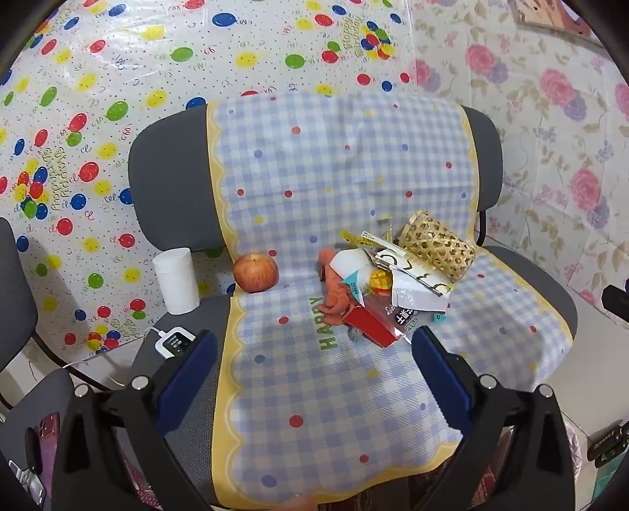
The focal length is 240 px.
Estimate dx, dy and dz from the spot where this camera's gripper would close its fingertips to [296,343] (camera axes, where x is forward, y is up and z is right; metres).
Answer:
(0.193, -0.074, -0.024)

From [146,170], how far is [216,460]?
1.535ft

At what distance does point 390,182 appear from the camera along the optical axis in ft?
1.456

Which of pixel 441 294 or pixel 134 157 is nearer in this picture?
pixel 441 294

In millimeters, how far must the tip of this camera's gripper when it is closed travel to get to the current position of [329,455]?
167

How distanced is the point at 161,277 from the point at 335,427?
1.151 ft

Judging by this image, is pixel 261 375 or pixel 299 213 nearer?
pixel 261 375

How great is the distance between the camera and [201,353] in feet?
0.292

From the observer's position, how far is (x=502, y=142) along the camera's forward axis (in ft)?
1.557

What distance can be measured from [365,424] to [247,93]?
0.636m

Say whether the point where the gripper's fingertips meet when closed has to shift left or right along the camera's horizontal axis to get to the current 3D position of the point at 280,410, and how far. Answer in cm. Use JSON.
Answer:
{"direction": "left", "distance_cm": 3.7}

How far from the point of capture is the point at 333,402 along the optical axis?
24.0 centimetres

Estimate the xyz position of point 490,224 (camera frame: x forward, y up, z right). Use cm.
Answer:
(62.1, 13.2, 56.8)

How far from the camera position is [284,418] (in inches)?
8.99

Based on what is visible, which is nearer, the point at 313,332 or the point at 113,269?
the point at 313,332

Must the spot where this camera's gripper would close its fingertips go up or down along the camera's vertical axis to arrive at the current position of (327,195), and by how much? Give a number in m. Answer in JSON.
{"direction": "up", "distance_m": 0.159}

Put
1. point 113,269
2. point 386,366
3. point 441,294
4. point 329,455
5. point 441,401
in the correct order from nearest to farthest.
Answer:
point 441,401
point 329,455
point 386,366
point 441,294
point 113,269

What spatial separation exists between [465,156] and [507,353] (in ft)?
1.419

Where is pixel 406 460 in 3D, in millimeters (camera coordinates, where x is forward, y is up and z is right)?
(172, -198, 93)

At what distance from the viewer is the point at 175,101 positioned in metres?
0.366

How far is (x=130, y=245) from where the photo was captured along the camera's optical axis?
45.6 centimetres

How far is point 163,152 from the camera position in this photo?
346mm

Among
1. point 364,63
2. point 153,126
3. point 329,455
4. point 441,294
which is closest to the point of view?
point 329,455

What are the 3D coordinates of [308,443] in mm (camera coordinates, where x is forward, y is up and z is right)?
(201, -184, -5)

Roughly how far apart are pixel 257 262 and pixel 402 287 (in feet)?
0.813

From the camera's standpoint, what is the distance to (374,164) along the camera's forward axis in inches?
16.77

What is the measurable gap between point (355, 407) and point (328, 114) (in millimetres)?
450
